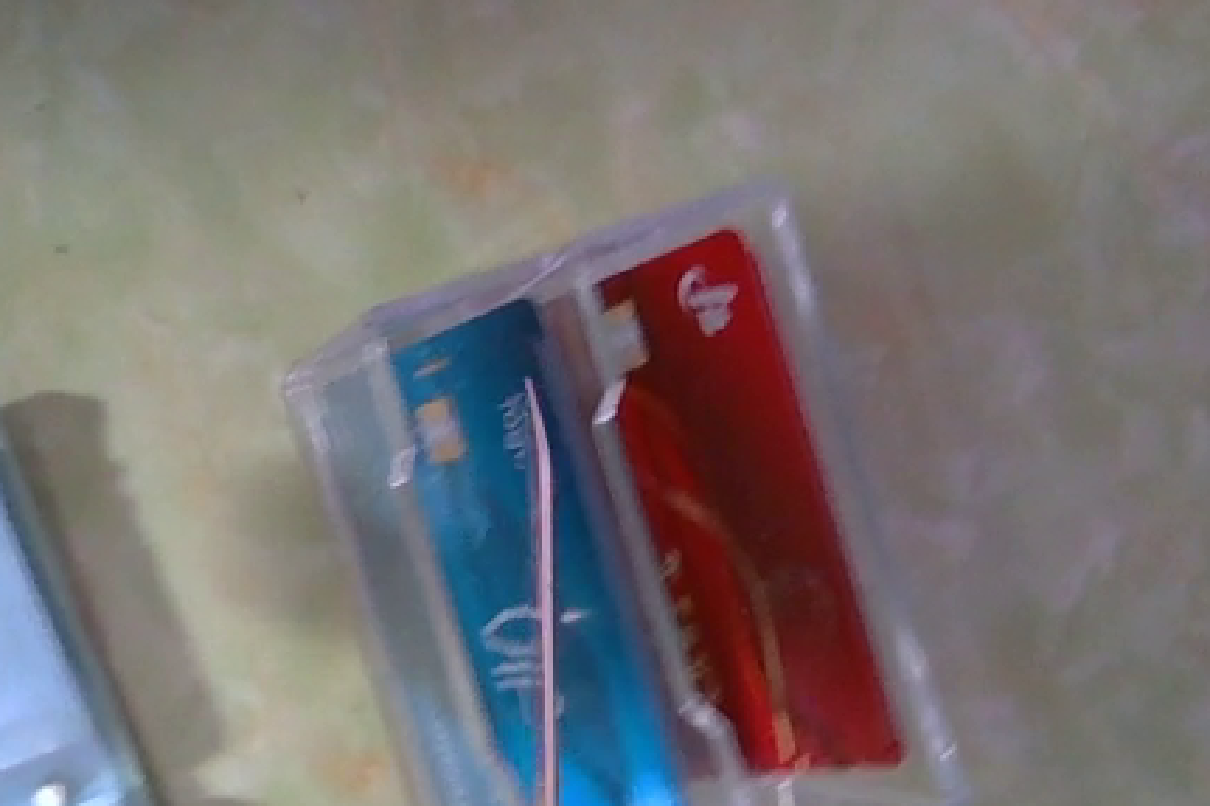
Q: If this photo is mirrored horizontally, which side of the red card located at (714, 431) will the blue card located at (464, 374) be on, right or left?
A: right
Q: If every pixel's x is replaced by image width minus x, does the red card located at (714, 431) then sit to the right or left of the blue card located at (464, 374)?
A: left
